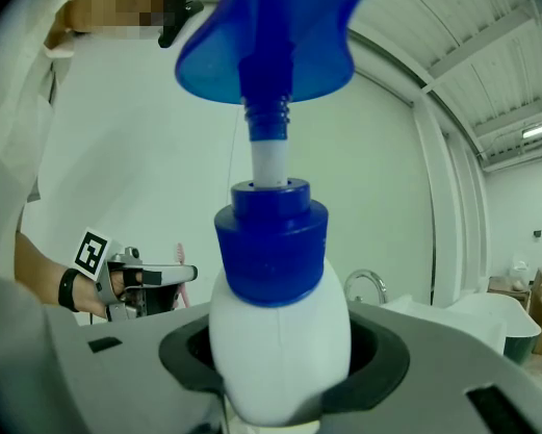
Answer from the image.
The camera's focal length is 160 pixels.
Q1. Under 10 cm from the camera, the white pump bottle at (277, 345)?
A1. Yep

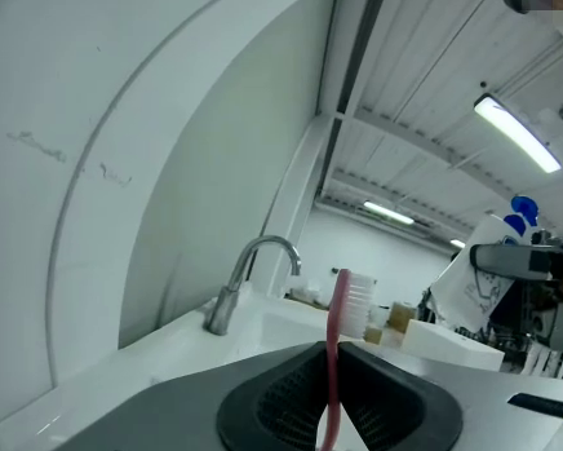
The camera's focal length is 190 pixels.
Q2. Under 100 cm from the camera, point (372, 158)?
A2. Nope

